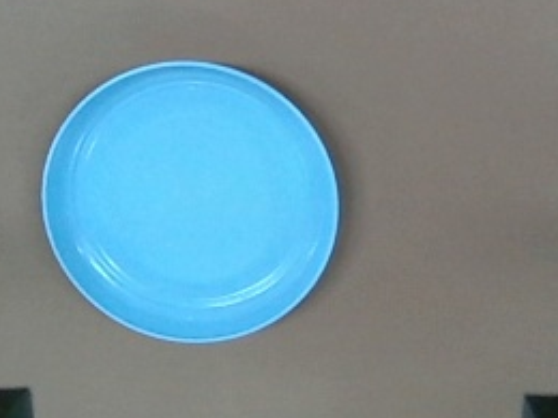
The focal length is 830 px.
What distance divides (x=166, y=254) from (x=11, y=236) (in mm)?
112

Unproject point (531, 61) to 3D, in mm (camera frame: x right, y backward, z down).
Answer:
(167, -533, -98)

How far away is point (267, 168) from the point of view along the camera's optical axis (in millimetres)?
568

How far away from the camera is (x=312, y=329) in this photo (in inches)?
24.16

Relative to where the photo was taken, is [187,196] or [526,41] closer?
[526,41]

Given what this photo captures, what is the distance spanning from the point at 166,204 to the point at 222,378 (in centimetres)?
14.1

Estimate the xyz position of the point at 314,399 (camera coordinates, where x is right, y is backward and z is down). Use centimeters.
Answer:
(2.7, -63.3, 14.0)

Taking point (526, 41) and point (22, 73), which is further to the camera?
point (22, 73)

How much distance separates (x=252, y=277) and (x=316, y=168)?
0.094m

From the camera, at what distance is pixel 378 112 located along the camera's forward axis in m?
0.554

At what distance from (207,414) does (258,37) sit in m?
0.287

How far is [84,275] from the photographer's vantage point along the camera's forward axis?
23.64 inches

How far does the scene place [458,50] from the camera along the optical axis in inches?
21.07

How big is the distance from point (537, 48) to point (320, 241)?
19.4 centimetres

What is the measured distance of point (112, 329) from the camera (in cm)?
62.8

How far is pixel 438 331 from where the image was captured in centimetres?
60.5

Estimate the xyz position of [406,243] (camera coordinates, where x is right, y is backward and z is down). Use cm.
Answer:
(9.0, -58.5, 2.3)

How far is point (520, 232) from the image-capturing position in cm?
57.5

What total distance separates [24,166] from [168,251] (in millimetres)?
116

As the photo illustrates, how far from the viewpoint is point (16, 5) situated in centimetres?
55.2
